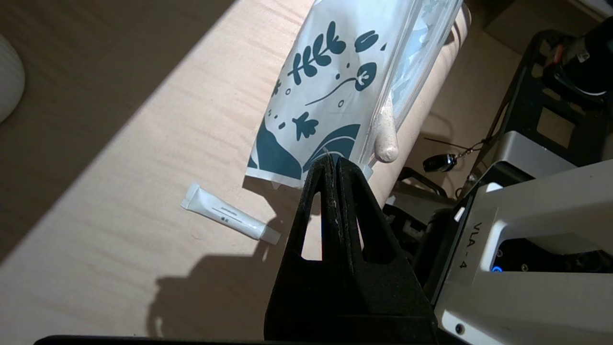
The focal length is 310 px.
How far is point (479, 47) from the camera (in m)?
1.397
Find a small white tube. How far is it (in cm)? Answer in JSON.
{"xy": [230, 218], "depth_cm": 21.7}
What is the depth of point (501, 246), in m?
0.404
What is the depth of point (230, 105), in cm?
24.8
